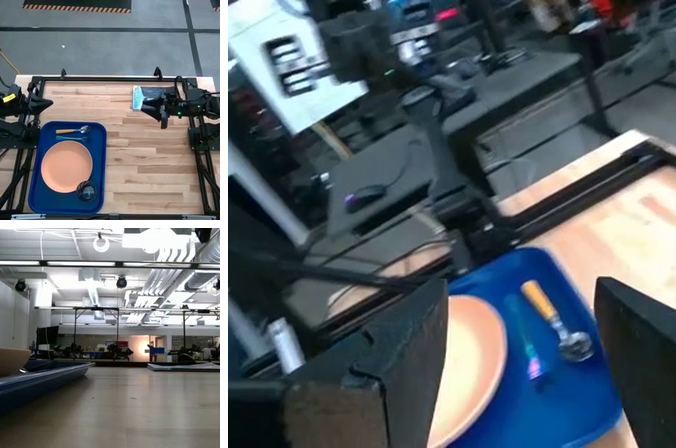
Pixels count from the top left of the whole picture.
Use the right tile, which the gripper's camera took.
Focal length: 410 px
1. The tray @ (581, 392) - up or down from the tool axis in the wrist image? Answer in JSON.
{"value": "down"}
2. gripper pushed 500 mm where it points... still short of the tray @ (581, 392)? Answer in JSON.
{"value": false}
3. Which direction and how far sideways to align the fingertips with the tray @ (581, 392) (millimeters)? Answer in JSON. Positive means right.
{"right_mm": 94}
